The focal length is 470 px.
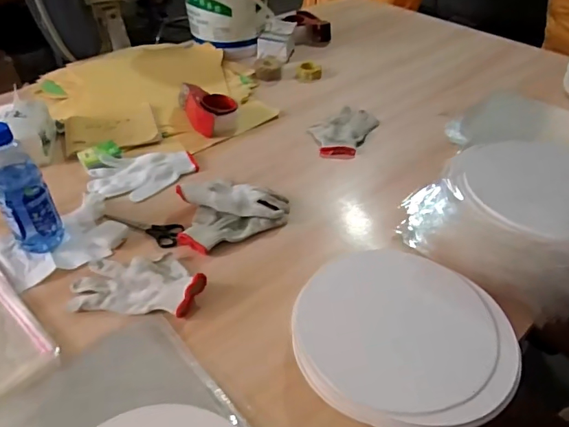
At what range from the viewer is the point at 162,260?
71.1 centimetres

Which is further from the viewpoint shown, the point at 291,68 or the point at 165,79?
the point at 291,68

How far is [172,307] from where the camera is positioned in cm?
64.4

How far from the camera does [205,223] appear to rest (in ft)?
2.55

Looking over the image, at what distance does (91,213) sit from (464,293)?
1.966ft

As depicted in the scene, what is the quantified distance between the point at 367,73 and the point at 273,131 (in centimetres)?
36.5

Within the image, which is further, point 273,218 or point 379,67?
point 379,67

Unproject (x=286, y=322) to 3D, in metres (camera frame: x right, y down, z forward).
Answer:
(0.003, 0.147, 0.624)

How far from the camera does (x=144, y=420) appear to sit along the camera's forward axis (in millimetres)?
526

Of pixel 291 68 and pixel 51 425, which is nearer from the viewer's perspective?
pixel 51 425

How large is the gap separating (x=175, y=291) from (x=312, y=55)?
0.87 meters

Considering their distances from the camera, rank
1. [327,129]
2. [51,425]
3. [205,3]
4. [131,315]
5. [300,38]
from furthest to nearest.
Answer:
[300,38] → [205,3] → [327,129] → [131,315] → [51,425]

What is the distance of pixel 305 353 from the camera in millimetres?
558

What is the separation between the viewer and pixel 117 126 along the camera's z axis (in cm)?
99.2

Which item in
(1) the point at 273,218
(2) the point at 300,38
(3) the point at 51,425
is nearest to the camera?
(3) the point at 51,425

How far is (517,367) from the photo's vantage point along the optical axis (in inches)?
21.04

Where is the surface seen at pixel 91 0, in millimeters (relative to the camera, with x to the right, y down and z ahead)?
(-529, -582, 1300)

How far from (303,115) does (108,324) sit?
0.64 metres

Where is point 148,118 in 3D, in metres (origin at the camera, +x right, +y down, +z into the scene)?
(-0.291, -0.202, 1.007)

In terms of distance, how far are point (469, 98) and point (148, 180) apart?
752mm

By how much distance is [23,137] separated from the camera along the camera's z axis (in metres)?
0.88

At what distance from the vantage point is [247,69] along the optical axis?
1.24 m

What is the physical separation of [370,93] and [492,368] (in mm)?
815
